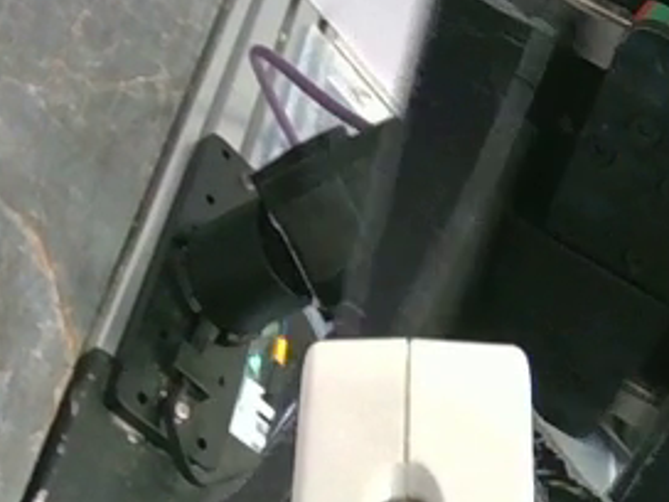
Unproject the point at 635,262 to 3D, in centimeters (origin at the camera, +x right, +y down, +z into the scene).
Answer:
(5.5, 0.2, 18.8)

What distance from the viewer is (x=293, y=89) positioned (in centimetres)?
72.8

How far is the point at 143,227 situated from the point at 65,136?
2.36 inches

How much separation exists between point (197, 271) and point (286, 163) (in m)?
0.087

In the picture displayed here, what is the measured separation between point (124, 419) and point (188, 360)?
5.2 centimetres

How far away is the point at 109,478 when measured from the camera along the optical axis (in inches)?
18.82

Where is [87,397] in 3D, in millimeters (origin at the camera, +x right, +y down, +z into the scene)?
(-109, 66, 485)

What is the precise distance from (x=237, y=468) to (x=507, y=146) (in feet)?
0.273

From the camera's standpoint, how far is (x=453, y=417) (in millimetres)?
95

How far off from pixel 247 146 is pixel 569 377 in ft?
1.557

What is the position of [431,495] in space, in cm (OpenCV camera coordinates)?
(0.9, 2.1, 9.2)

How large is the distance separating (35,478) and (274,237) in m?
0.158

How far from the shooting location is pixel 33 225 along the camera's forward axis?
19.83 inches

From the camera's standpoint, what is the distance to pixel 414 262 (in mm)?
182

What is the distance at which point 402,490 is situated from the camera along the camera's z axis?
0.303 ft

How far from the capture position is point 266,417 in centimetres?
57.6

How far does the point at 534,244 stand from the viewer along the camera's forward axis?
19.7cm

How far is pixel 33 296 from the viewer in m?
0.487
